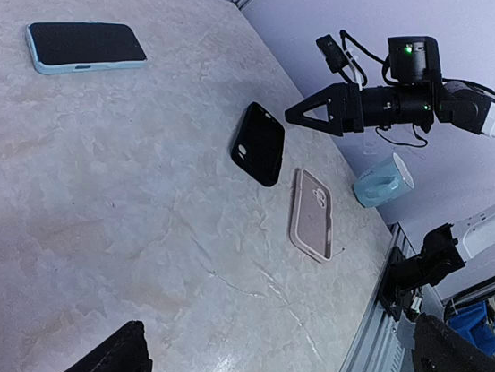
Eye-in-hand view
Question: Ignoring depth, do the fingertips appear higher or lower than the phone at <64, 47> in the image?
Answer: Lower.

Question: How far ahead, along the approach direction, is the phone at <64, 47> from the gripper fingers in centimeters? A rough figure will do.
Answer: 23 cm.

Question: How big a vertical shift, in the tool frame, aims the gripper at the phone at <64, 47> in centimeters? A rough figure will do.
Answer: 10 cm up.

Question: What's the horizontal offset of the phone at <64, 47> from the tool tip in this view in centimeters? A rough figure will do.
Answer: 22 cm to the left.

